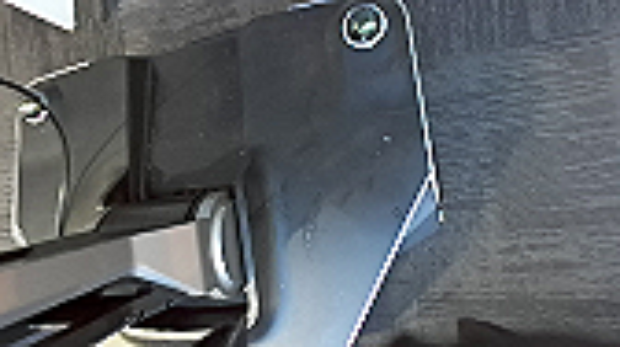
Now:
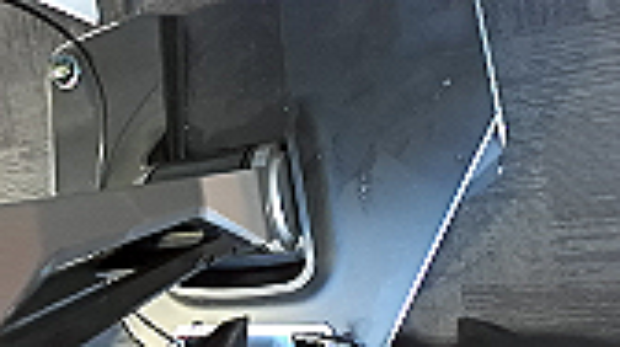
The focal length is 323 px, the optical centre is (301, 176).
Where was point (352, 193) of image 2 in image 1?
[298, 241]
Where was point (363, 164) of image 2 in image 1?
[309, 213]
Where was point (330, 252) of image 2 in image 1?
[275, 297]
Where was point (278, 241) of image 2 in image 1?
[219, 290]
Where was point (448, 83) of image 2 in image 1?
[387, 139]
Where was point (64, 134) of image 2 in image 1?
[29, 168]
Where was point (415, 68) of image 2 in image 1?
[358, 124]
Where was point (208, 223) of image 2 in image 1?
[140, 279]
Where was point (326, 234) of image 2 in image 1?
[272, 279]
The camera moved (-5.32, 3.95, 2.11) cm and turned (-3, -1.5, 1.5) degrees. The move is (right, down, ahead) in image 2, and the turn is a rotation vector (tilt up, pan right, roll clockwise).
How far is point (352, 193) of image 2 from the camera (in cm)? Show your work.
In image 1: (298, 241)
Lens distortion: small
Corrected for the turn = (298, 241) rotated by (3, 1.5, -1.5) degrees = (308, 224)
Parallax in x = 308 - 352 = -44 px
Pixels from centre = 308 - 301 = 7 px
Depth = (focal length × move right - pixels from centre × move ahead) / parallax = (323 × (-5.32) - 7 × 2.11) / (-44) = (-1718.36 - 14.77) / (-44) = -1733.13 / (-44) = 39.4 cm
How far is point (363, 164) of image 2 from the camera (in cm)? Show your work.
In image 1: (309, 213)
Lens distortion: small
Corrected for the turn = (309, 213) rotated by (3, 1.5, -1.5) degrees = (318, 196)
Parallax in x = 318 - 363 = -45 px
Pixels from centre = 318 - 301 = 17 px
Depth = (focal length × move right - pixels from centre × move ahead) / parallax = (323 × (-5.32) - 17 × 2.11) / (-45) = (-1718.36 - 35.87) / (-45) = -1754.23 / (-45) = 39.0 cm
